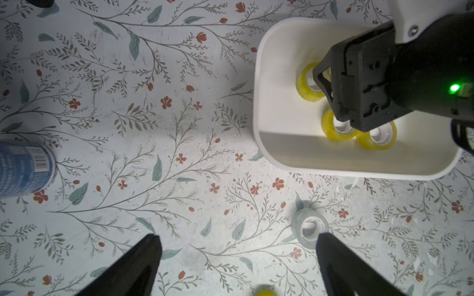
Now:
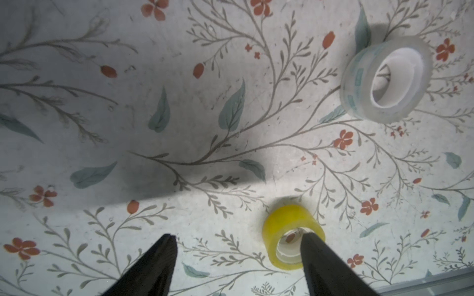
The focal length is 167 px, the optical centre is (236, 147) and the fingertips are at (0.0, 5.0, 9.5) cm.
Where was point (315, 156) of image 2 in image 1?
[280, 260]
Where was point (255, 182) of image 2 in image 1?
[247, 271]
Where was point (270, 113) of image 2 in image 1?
[256, 233]
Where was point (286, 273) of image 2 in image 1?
out of view
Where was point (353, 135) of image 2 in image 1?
[301, 251]
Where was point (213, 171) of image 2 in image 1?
[225, 261]
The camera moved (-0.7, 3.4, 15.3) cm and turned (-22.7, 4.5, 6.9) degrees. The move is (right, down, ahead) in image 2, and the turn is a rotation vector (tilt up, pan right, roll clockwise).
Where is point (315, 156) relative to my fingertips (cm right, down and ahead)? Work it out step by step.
Same point in image 1: (280, 260)
Lens distortion: small
Without the rotation = (280, 260) rotated by (22.7, -4.5, -6.9) degrees = (268, 176)
Shift in x = 268 - 315 = -47 px
Pixels from centre = 268 - 236 = 32 px
Depth = (focal length * move right - pixels from centre * move ahead) / shift = (167 * (-0.7) - 32 * 15.3) / (-47) = (-116.9 - 489.6) / (-47) = -606.5 / (-47) = 12.9 cm
Right of the camera = (x - centre x) * depth / focal length = (315 - 236) * 12.9 / 167 = 6.1 cm
Down from the camera = (y - centre y) * depth / focal length = (156 - 147) * 12.9 / 167 = 0.7 cm
From the fingertips = (right, down, depth) - fingertips = (6.1, 0.7, 12.9) - (0.0, 5.0, 9.5) = (6.1, -4.3, 3.4) cm
Would the fingertips close on that exact spot? no
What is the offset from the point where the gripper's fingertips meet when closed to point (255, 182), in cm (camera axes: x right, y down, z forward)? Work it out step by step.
Same point in image 1: (247, 271)
Lens distortion: small, but non-square pixels can throw off triangulation
Depth: about 12.9 cm
Right of the camera: about 1.5 cm
Down from the camera: about 2.5 cm
From the fingertips = (right, down, depth) - fingertips = (1.5, 2.5, 12.9) - (0.0, 5.0, 9.5) = (1.5, -2.5, 3.4) cm
Would the fingertips close on that exact spot? no
